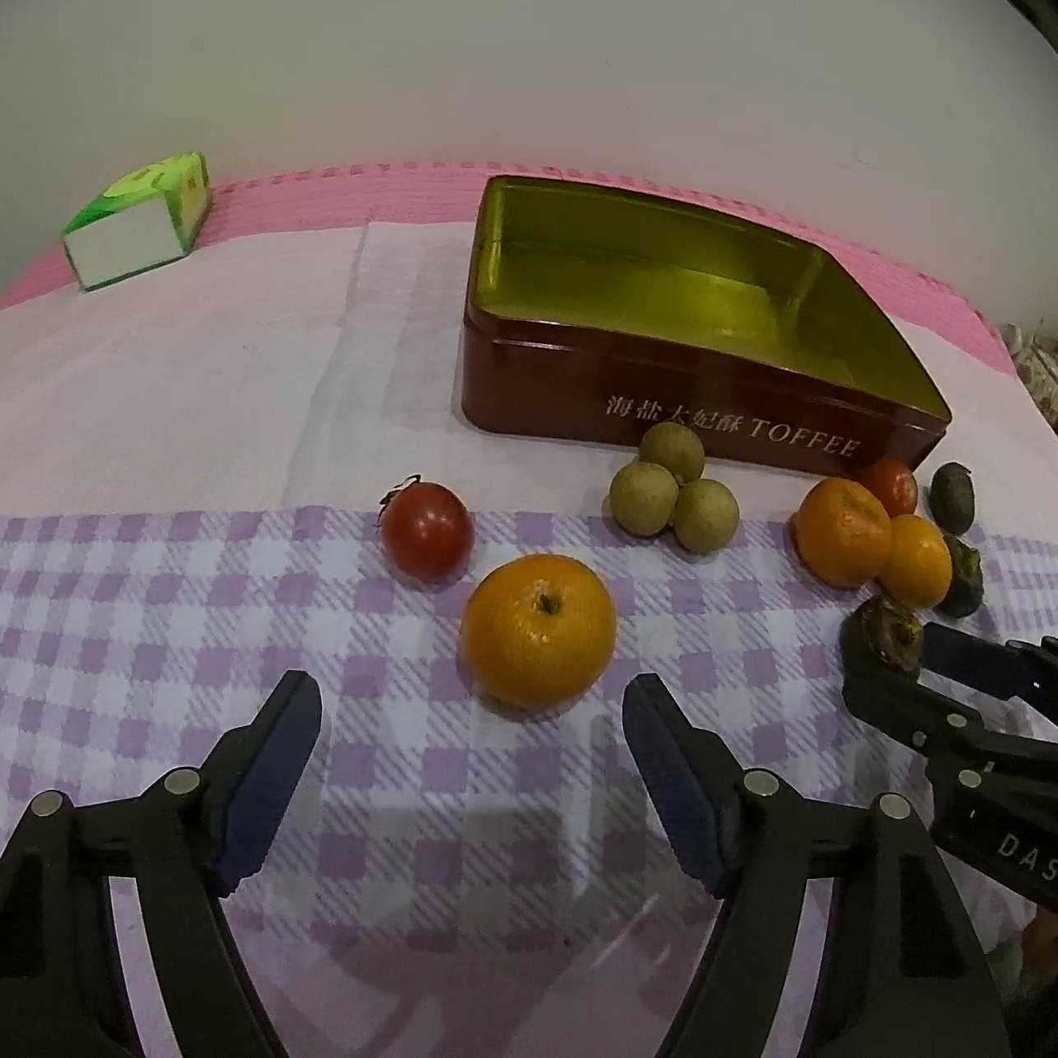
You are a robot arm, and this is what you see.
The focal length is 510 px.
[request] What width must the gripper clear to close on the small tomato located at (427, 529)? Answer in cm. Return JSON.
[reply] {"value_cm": 3.1}
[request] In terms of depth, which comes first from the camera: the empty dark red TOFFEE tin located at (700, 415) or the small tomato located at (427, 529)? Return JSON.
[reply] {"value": "small tomato"}
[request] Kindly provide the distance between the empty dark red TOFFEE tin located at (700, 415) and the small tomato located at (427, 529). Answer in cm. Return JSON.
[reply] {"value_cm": 11.3}
